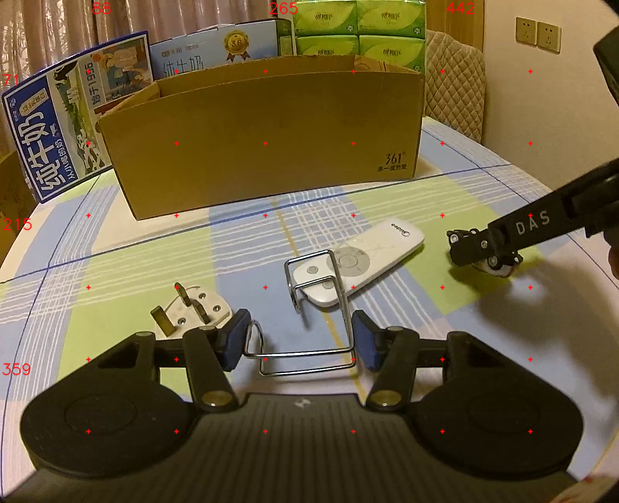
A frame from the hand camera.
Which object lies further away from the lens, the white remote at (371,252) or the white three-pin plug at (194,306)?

The white remote.

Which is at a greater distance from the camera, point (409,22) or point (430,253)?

Point (409,22).

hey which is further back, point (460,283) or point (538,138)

Point (538,138).

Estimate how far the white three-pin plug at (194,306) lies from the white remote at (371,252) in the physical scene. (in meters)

0.131 meters.

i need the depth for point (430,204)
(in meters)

0.279 meters.

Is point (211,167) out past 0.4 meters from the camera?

Nope.

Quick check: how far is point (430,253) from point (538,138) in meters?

0.788 meters.

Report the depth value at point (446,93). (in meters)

0.667 meters.

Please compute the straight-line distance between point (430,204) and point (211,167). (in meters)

0.227 meters.

